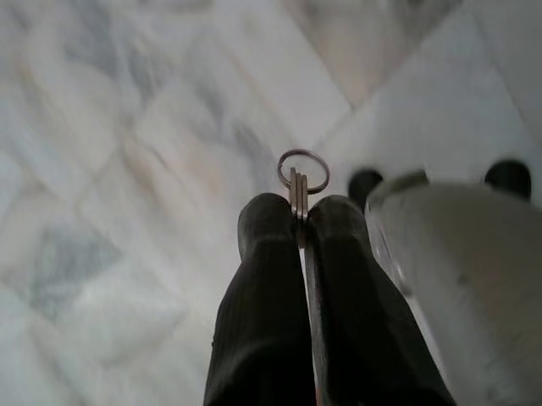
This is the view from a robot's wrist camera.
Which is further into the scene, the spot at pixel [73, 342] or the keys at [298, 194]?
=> the spot at pixel [73, 342]
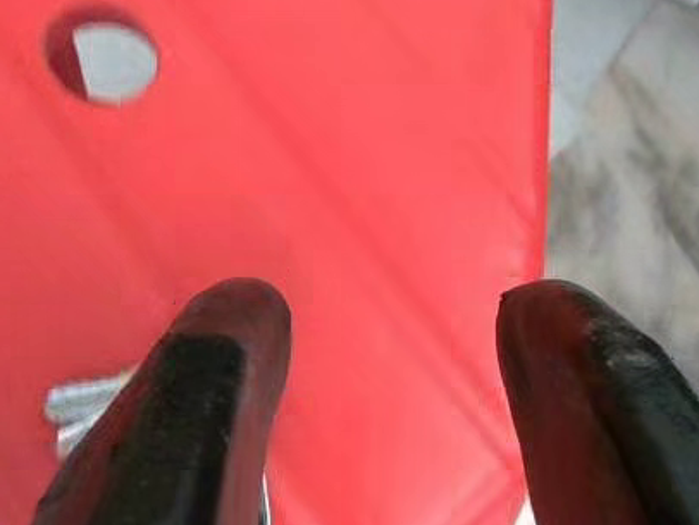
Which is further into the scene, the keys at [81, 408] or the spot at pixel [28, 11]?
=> the spot at pixel [28, 11]
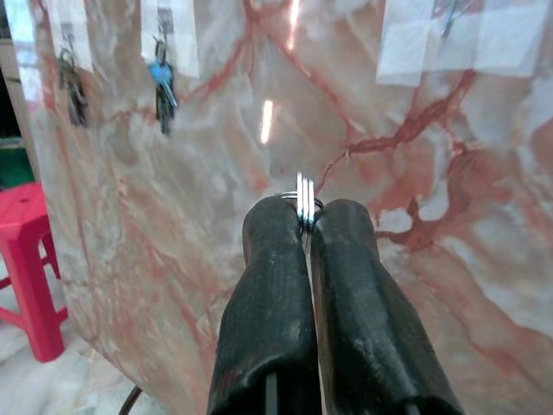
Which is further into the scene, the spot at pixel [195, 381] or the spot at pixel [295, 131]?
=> the spot at pixel [195, 381]
